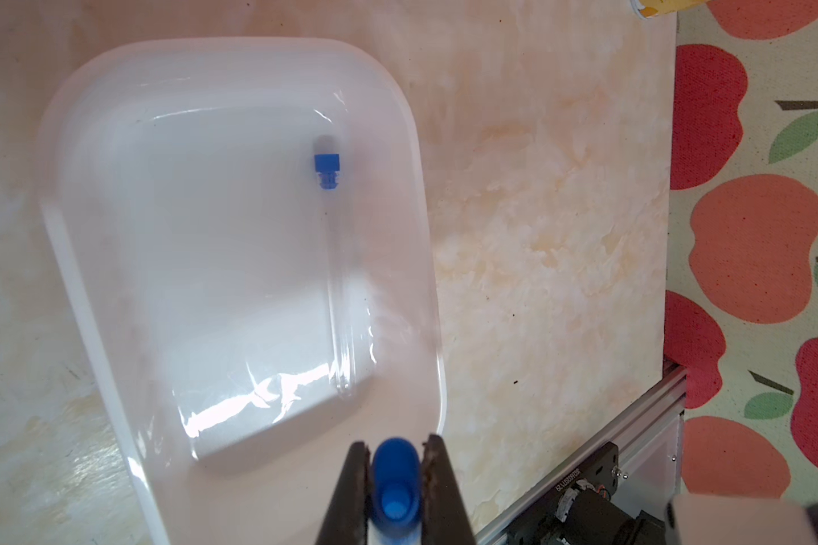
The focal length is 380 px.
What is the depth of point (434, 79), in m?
0.290
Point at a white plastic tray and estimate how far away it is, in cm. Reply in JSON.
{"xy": [183, 127], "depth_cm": 20.5}
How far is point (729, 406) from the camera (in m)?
0.568
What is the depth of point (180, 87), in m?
0.197
